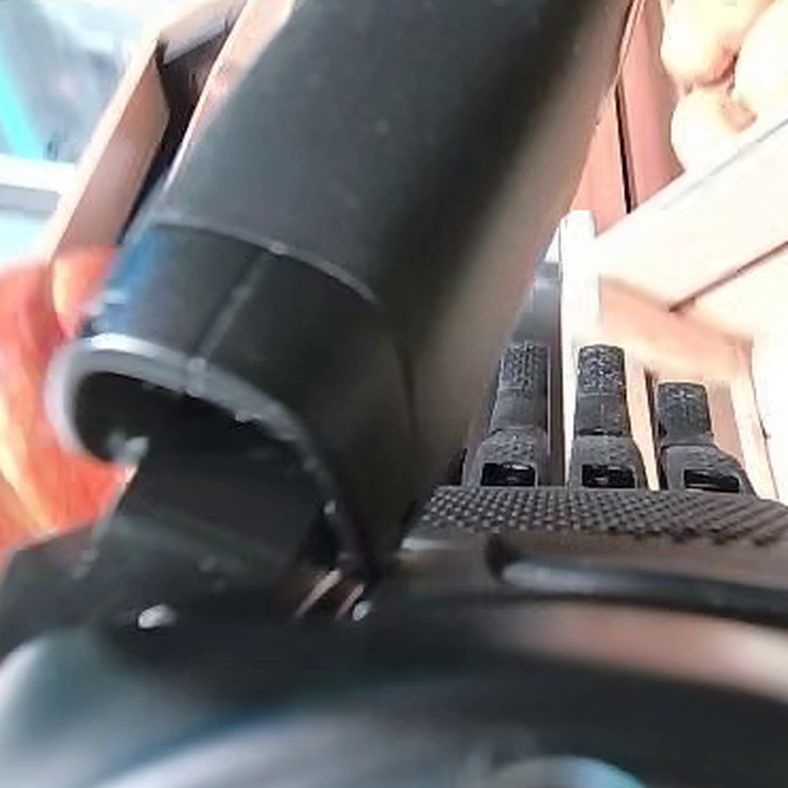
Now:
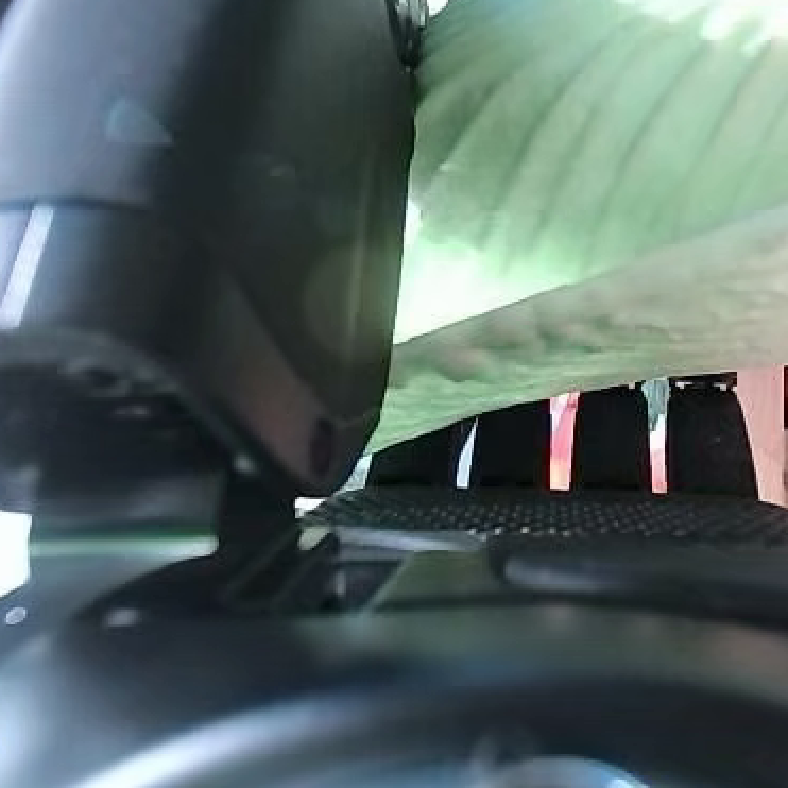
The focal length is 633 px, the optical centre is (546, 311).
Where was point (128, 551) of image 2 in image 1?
moved
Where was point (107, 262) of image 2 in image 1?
moved
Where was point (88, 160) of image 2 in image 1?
moved
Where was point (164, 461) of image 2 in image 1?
on the gripper
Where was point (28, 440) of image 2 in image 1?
on the gripper
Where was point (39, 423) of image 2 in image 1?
on the gripper
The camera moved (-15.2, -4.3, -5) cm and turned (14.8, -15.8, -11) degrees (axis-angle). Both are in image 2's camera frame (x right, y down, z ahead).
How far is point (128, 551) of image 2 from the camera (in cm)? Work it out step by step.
Same point in image 1: it moved, so can't triangulate
Estimated depth ≈ 5.5 cm
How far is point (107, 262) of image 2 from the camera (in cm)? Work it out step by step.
Same point in image 1: it moved, so can't triangulate
Estimated depth ≈ 4.6 cm
